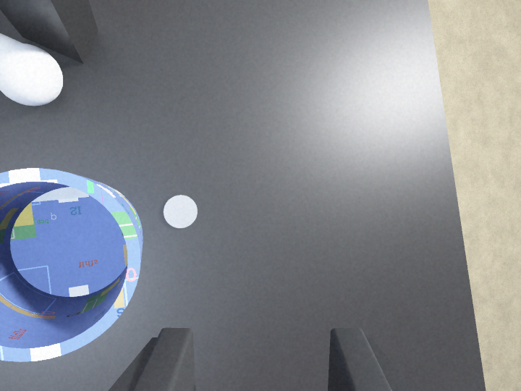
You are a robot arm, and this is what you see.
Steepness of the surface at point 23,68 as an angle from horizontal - 10 degrees
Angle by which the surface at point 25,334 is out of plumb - 0 degrees
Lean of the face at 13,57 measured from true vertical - 75 degrees
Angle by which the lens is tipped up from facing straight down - 18 degrees
